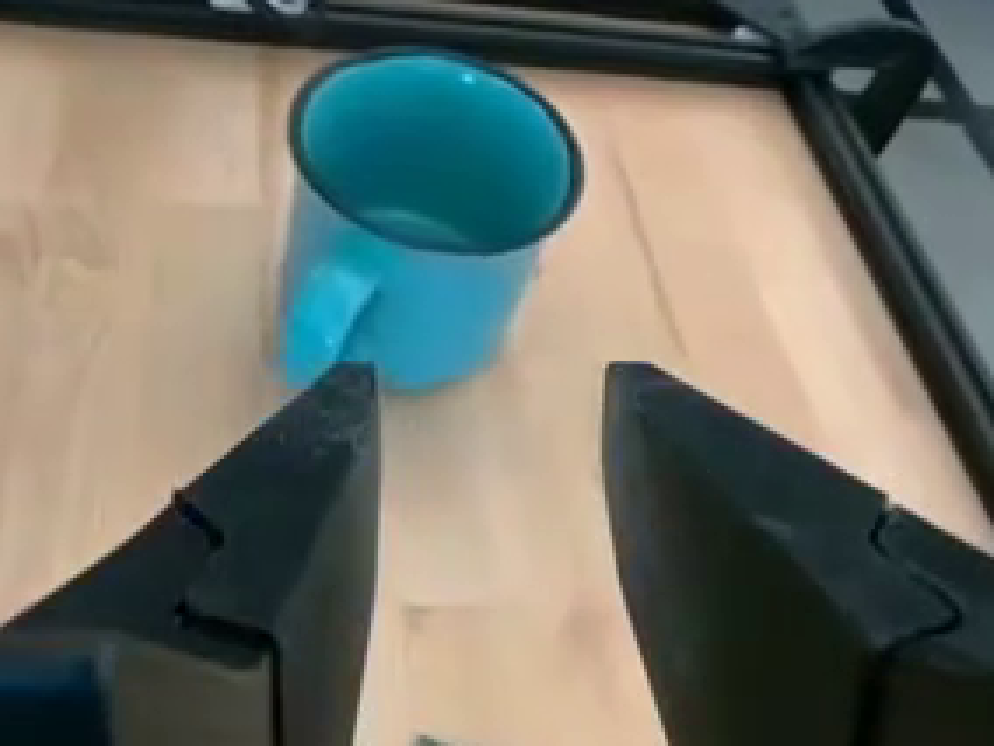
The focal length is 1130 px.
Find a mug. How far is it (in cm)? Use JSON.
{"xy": [435, 152], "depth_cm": 47.0}
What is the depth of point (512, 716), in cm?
37.7
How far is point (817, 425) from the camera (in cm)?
48.3
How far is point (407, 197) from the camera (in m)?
0.484
